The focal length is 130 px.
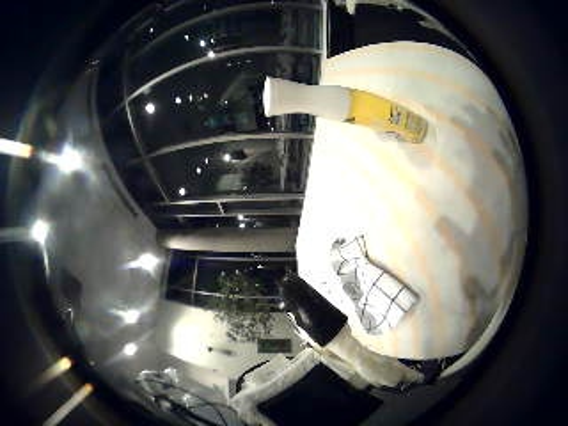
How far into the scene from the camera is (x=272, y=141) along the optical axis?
2.863 metres

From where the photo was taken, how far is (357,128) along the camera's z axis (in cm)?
32.9

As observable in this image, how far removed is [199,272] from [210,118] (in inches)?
159.39

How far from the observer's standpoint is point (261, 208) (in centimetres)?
307.8

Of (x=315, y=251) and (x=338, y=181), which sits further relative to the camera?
(x=315, y=251)

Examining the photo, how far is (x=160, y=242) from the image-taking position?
2763 mm

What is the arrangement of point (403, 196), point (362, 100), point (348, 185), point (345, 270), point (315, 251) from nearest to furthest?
1. point (362, 100)
2. point (403, 196)
3. point (345, 270)
4. point (348, 185)
5. point (315, 251)

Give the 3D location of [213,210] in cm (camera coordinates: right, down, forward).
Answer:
(-156.9, 1.2, 290.9)

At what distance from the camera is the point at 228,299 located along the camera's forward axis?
2047 millimetres

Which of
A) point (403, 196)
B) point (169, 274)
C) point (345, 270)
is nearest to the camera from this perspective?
point (403, 196)

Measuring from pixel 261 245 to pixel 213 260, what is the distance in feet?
5.622

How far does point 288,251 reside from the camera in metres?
3.018

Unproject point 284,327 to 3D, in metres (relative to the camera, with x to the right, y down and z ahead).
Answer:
(0.058, 2.538, 2.319)

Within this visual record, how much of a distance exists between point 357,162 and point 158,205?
12.827 ft

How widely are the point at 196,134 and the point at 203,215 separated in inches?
77.31

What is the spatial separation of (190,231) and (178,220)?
64.3cm

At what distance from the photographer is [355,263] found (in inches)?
12.43

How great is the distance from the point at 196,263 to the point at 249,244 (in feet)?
6.424

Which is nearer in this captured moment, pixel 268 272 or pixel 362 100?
pixel 362 100

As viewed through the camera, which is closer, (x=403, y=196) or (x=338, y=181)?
(x=403, y=196)

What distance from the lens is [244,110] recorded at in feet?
8.312

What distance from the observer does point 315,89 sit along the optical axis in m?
0.114

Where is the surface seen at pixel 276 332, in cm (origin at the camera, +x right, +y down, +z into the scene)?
(-13.0, 260.2, 221.2)
